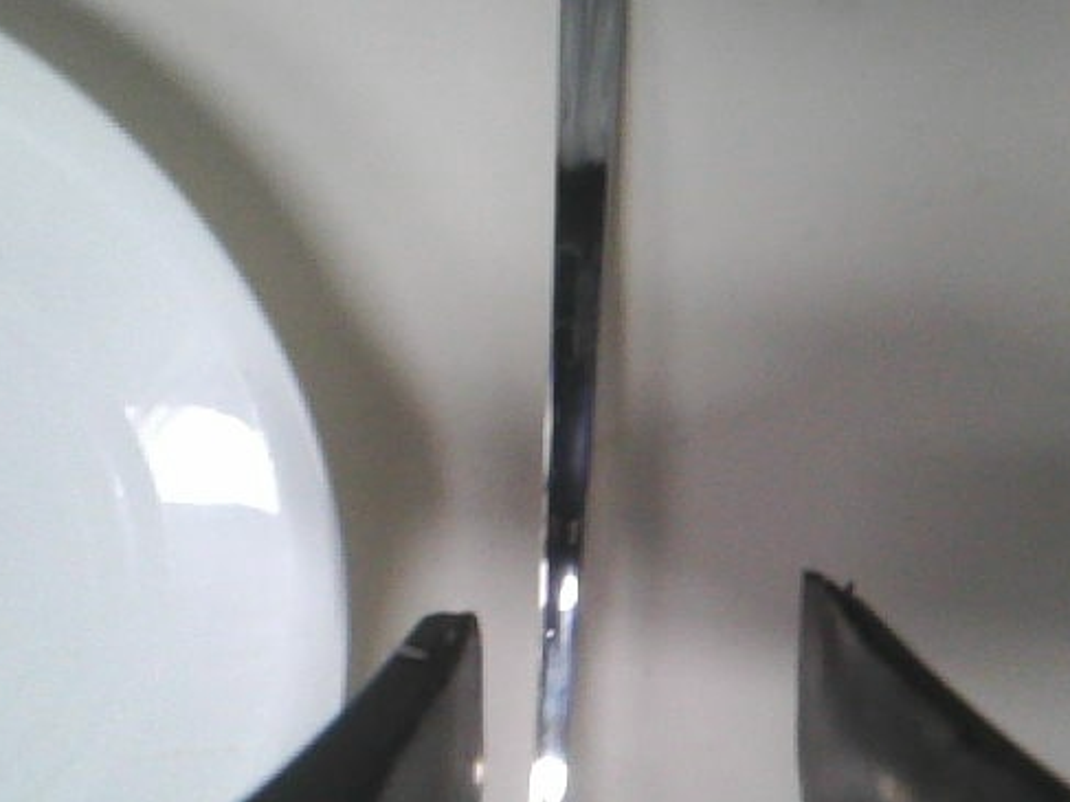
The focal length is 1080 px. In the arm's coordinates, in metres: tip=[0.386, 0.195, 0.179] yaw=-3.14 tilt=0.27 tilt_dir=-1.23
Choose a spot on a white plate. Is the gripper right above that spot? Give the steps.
White plate: pixel (137, 592)
Going straight down, the gripper lands at: (682, 552)
Error right in the image ≈ -0.087 m
Error up in the image ≈ -0.004 m
Image right, in the arm's axes = (cos(yaw), sin(yaw)) = (cos(-3.14), sin(-3.14)) = (-1.000, -0.002)
Image up, in the arm's axes = (-sin(yaw), cos(yaw)) = (0.002, -1.000)
Move = error right × image right + error up × image up = -0.087 × (-1.000, -0.002) + (-0.004) × (0.002, -1.000) = (0.087, 0.004) m
Target = tip + move = (0.386, 0.195) + (0.087, 0.004) = (0.473, 0.199) m
Distance to move = √(0.087² + 0.004²) = 0.087 m
Lined up (within 0.02 m)? 0.087 ≥ 0.02, so no
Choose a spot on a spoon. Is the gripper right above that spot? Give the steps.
Spoon: pixel (585, 42)
Going straight down, the gripper lands at: (682, 552)
Error right in the image ≈ -0.012 m
Error up in the image ≈ 0.079 m
Image right, in the arm's axes = (cos(yaw), sin(yaw)) = (cos(-3.14), sin(-3.14)) = (-1.000, -0.002)
Image up, in the arm's axes = (-sin(yaw), cos(yaw)) = (0.002, -1.000)
Move = error right × image right + error up × image up = -0.012 × (-1.000, -0.002) + 0.079 × (0.002, -1.000) = (0.012, -0.079) m
Target = tip + move = (0.386, 0.195) + (0.012, -0.079) = (0.398, 0.116) m
Distance to move = √(0.012² + (-0.079)²) = 0.080 m
Lined up (within 0.02 m)? 0.080 ≥ 0.02, so no
